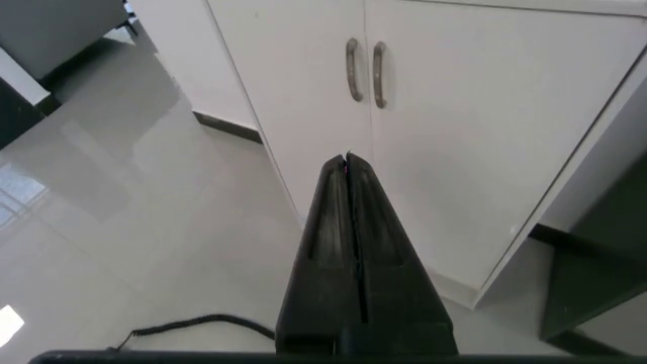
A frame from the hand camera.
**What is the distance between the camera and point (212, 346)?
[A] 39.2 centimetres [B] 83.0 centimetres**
[B]

